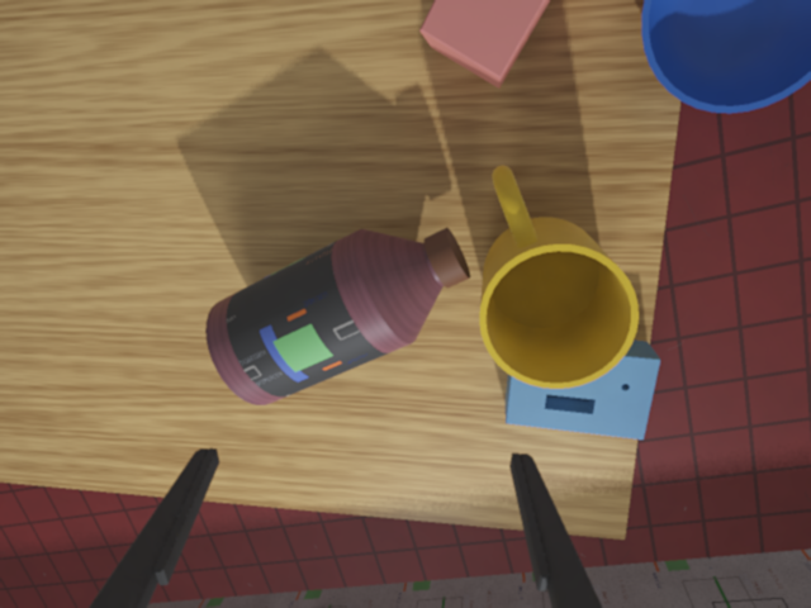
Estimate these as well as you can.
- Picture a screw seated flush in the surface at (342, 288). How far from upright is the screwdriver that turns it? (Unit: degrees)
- Around 24°.
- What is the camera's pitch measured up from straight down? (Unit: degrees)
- Around 20°.
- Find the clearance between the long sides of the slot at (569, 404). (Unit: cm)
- Around 1.0 centimetres.
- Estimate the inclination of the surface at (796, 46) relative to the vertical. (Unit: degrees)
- Around 38°.
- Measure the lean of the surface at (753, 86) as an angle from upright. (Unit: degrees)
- Around 34°.
